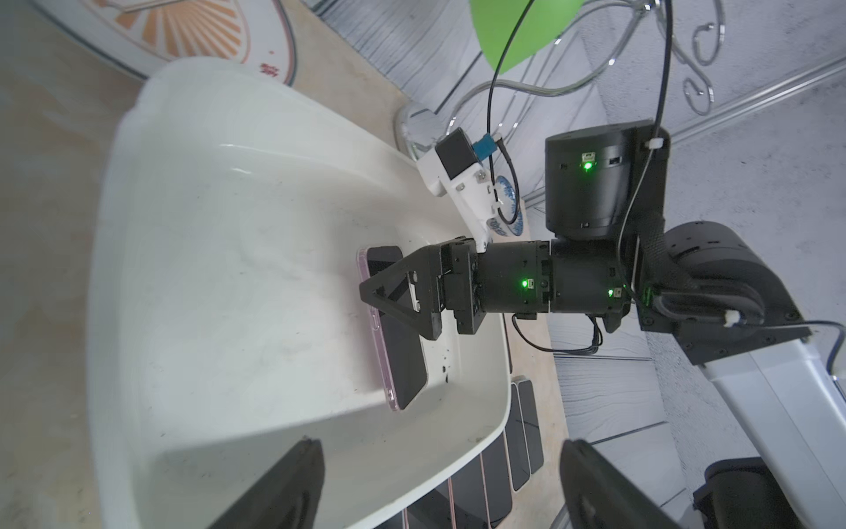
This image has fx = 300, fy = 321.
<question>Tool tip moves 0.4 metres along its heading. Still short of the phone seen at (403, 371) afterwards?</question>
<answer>No</answer>
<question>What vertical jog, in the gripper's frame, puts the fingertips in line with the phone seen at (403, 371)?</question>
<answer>Down: 118 millimetres</answer>
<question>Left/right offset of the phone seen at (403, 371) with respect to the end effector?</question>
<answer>Left: 28 millimetres</answer>
